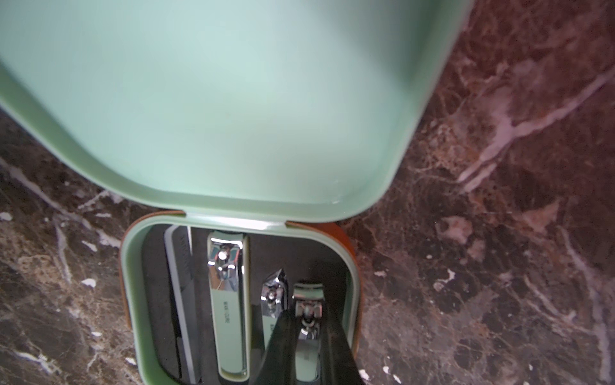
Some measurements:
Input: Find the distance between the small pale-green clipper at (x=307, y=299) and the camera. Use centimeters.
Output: 9.4 cm, roughly.
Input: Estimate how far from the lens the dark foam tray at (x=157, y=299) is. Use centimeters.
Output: The camera is 10.2 cm from the dark foam tray at (x=157, y=299).
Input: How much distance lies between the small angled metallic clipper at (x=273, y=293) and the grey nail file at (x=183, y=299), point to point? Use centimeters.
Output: approx 4.4 cm
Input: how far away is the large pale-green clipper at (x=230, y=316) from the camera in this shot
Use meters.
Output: It's roughly 0.099 m from the lens.
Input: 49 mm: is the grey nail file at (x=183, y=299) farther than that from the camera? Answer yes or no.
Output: yes
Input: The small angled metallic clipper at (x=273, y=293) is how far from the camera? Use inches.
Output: That's 3.8 in.
